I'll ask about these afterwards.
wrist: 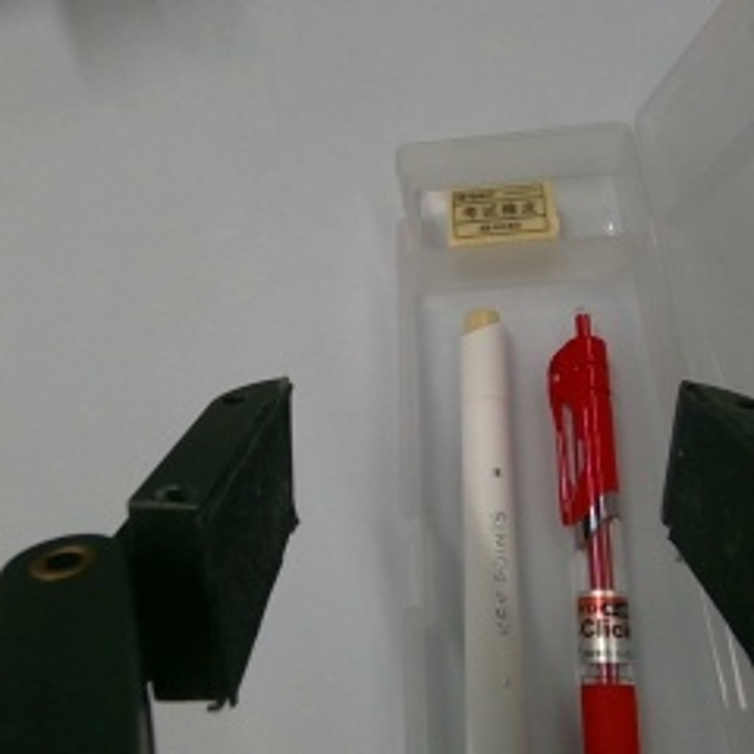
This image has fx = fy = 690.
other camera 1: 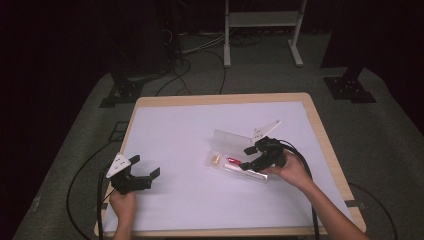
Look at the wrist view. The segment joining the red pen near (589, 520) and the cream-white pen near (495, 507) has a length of 23 mm.
